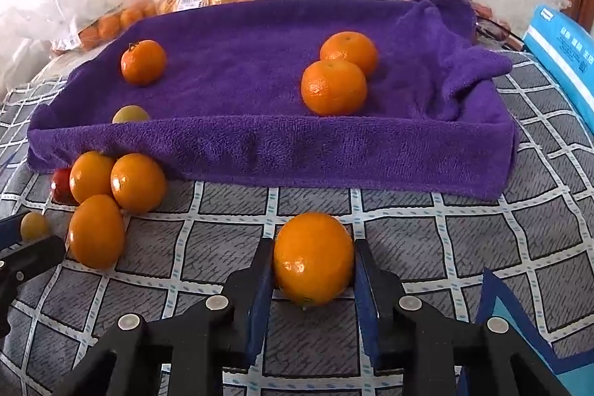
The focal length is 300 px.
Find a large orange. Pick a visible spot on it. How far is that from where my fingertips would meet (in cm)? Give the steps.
Where the fingertips would meet: pixel (316, 254), depth ≈ 12.9 cm
Large orange: pixel (314, 247), depth ≈ 10.0 cm
Forward = object depth - fingertip depth = 10.0 - 12.9 = -2.9 cm
Right of the fingertips ≈ -0.1 cm
Down from the fingertips ≈ -1.1 cm
Distance = √(forward² + right² + down²) = √((-2.9)² + (-0.1)² + (-1.1)²) = 3.1 cm
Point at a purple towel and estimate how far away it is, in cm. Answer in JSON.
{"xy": [242, 79], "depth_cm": 21.4}
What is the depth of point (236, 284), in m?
0.085
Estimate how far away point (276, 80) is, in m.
0.211
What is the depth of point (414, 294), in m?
0.111
